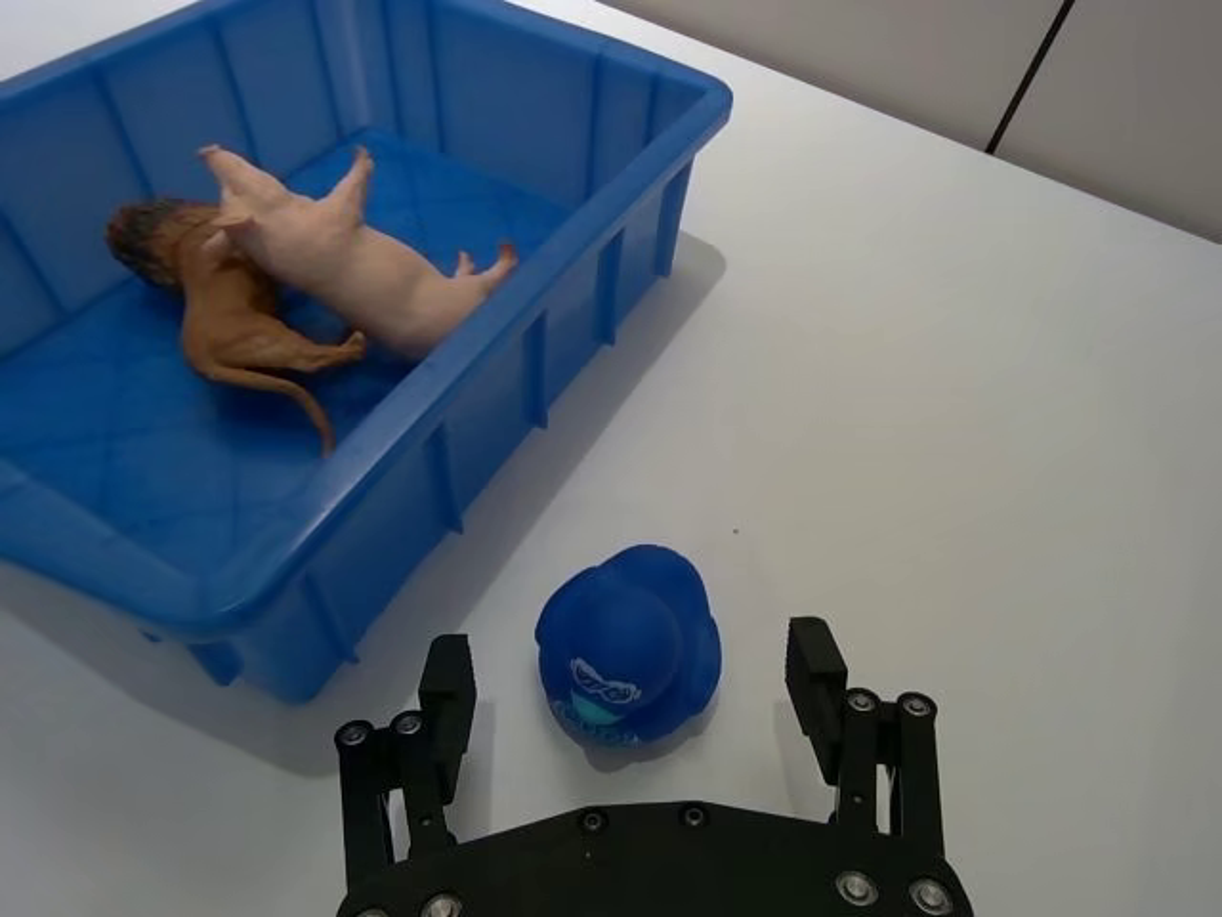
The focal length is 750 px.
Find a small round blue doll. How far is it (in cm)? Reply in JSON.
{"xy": [629, 644], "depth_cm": 16.9}
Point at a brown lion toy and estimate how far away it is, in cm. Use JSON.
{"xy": [220, 308], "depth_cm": 22.2}
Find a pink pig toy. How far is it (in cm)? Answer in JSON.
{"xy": [365, 247], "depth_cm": 22.4}
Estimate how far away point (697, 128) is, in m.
0.243
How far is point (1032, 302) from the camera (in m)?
0.319
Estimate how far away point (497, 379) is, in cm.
20.3
